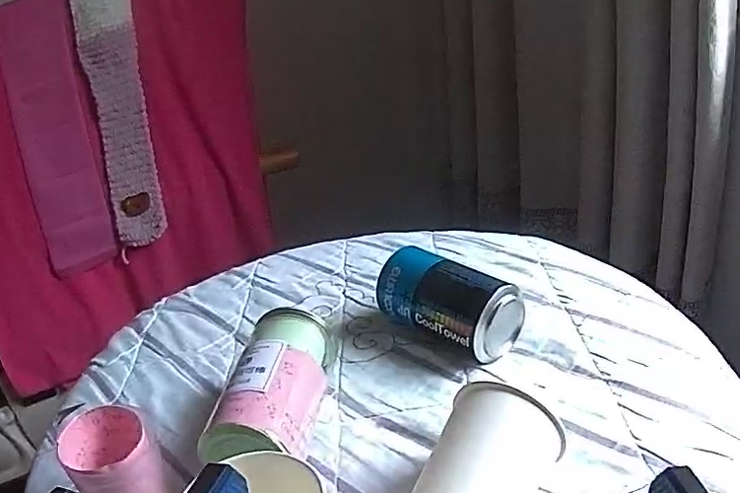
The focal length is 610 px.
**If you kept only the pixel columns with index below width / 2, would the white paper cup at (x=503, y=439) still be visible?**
No.

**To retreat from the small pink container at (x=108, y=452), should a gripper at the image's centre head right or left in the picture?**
Right.

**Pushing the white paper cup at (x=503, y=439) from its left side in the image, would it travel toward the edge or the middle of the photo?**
The edge.

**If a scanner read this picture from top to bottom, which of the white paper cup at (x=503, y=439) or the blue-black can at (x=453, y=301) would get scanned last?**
The white paper cup.

